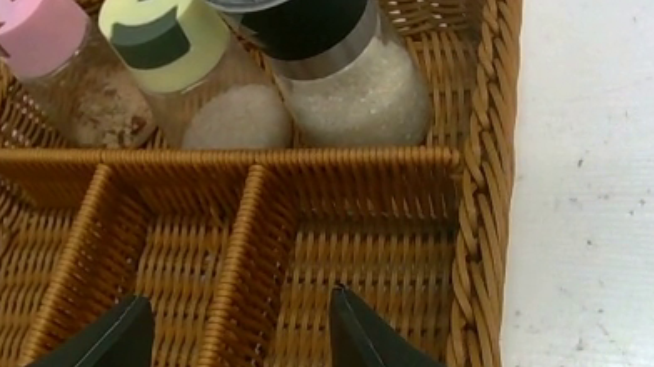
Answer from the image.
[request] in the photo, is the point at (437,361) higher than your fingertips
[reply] no
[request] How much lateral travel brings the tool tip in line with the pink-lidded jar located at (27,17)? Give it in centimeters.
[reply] left 10.3 centimeters
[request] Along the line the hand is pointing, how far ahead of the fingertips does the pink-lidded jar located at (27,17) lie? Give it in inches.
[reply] 7.4 inches
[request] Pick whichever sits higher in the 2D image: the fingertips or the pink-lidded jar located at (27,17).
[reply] the pink-lidded jar located at (27,17)
